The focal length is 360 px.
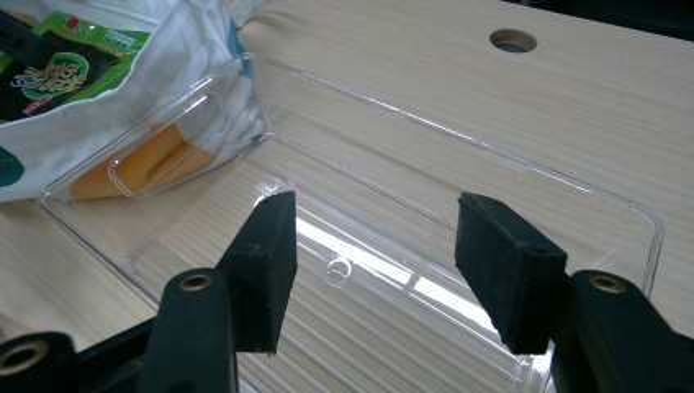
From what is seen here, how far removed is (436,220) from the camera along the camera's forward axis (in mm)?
252

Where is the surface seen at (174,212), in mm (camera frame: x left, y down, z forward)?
(129, 12, 265)

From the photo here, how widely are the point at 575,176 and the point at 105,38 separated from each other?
1.290 ft

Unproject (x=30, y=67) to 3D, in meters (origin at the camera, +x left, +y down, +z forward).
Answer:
(0.256, -0.104, 0.287)

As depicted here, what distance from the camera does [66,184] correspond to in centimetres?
23.9

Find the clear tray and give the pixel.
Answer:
[573, 203]

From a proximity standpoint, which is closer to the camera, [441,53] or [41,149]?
[41,149]

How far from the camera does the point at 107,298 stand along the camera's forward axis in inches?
8.92

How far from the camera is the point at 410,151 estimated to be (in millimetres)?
292

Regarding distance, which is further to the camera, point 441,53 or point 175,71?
point 441,53

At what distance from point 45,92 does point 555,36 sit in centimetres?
48.4

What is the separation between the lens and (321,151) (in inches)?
11.65

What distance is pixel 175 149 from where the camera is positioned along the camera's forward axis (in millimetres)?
256

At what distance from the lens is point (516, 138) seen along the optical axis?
29.6cm

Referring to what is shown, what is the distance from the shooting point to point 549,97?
12.82 inches

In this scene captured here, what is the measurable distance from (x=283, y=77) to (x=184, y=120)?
145mm

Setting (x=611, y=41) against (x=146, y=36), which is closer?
(x=146, y=36)

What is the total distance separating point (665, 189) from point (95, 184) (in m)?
0.410
